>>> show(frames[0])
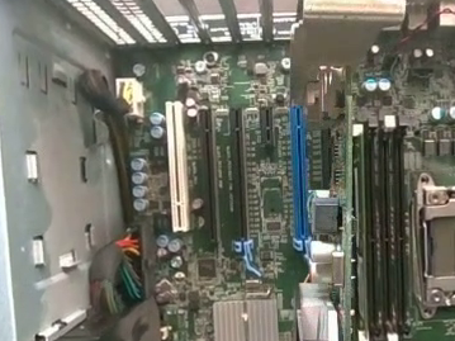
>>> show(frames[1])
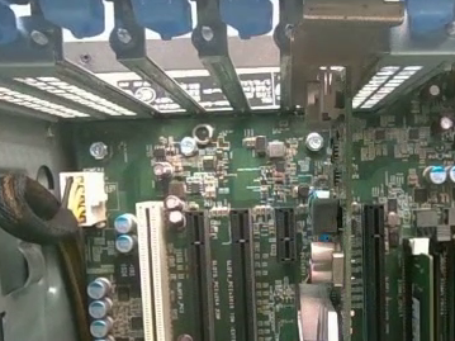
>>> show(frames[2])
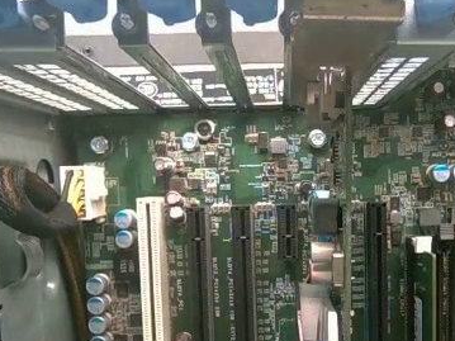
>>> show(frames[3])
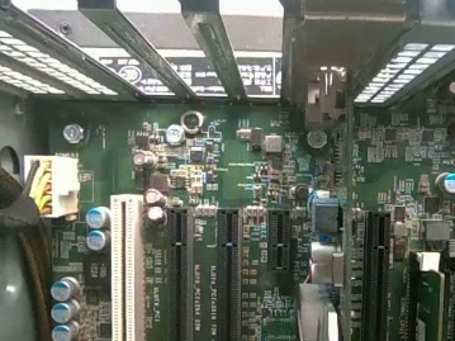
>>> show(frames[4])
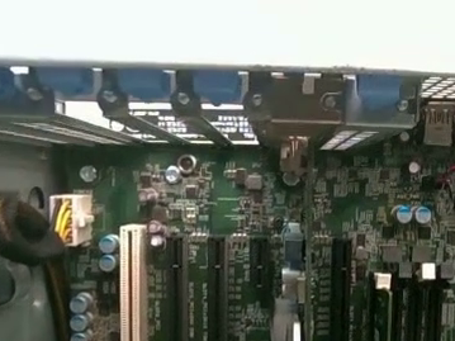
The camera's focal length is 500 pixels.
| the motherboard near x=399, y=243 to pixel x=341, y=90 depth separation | 10.3 cm. |
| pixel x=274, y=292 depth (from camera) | 24.8 cm. |
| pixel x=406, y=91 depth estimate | 13.6 cm. |
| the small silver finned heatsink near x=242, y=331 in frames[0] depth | 33.9 cm. |
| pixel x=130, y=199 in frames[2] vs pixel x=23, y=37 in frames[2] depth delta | 10.7 cm. |
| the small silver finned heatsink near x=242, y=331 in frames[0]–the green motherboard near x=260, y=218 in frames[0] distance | 7.9 cm. |
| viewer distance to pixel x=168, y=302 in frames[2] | 23.3 cm. |
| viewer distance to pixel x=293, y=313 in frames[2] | 22.9 cm. |
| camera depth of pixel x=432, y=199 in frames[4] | 24.1 cm. |
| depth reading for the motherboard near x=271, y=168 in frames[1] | 23.5 cm. |
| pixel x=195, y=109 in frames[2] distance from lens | 23.5 cm. |
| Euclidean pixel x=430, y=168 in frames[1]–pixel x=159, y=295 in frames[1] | 13.9 cm. |
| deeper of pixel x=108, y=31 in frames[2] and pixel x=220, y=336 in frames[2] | Pixel x=220, y=336 in frames[2]. |
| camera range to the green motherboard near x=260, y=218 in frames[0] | 34.5 cm. |
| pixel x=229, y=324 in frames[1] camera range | 23.4 cm. |
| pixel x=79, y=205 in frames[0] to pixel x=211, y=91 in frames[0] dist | 12.0 cm. |
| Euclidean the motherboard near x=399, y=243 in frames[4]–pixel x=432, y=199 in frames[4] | 2.8 cm. |
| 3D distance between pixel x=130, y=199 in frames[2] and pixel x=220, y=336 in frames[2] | 7.7 cm. |
